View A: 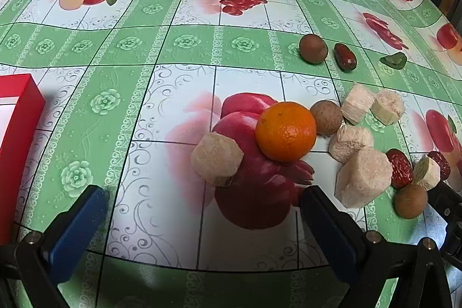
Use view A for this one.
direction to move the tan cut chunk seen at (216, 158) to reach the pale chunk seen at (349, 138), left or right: right
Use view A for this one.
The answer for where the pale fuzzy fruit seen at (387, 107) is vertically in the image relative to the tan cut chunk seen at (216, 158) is up.
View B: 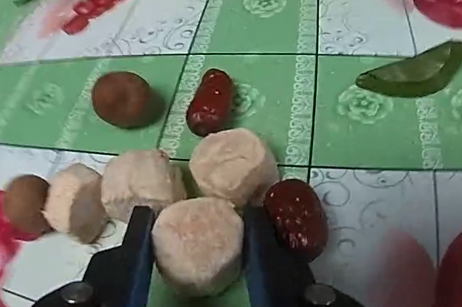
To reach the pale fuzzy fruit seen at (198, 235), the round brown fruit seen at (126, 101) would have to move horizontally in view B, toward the right.
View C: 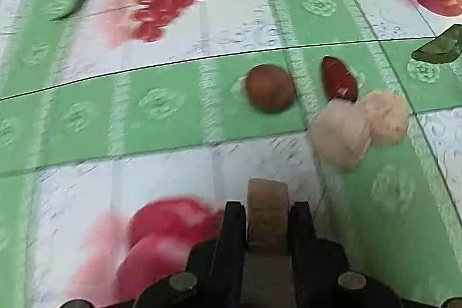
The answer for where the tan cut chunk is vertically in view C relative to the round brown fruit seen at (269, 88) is down.
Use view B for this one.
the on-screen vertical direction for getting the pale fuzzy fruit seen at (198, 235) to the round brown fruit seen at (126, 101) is up
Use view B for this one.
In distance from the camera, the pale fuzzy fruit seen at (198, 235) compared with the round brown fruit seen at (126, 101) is closer.
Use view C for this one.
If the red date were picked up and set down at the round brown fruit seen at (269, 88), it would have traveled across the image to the left.
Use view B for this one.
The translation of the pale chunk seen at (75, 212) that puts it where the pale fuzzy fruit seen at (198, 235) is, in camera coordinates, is 4.1 centimetres right, 0.1 centimetres down and 2.2 centimetres back.
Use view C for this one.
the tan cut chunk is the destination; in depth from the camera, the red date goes closer
